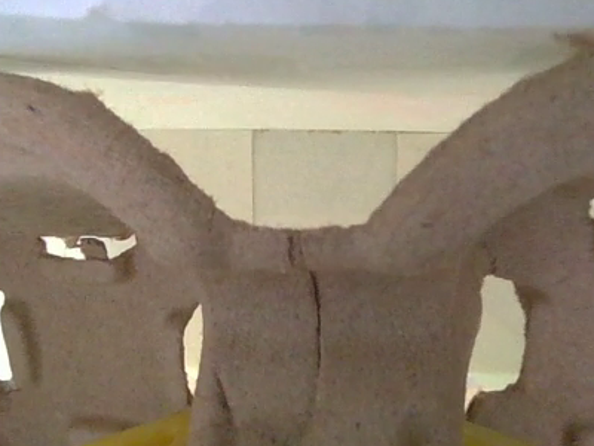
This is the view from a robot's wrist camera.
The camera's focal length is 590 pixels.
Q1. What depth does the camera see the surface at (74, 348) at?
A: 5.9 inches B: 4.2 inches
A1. B: 4.2 inches

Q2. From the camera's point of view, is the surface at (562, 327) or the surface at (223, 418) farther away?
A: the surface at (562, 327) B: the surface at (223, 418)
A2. A: the surface at (562, 327)

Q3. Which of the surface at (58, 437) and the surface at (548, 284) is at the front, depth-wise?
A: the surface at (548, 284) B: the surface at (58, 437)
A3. A: the surface at (548, 284)

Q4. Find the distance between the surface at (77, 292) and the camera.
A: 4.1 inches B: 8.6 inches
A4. A: 4.1 inches

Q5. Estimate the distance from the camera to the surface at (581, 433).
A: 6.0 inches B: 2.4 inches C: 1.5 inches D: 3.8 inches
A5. D: 3.8 inches

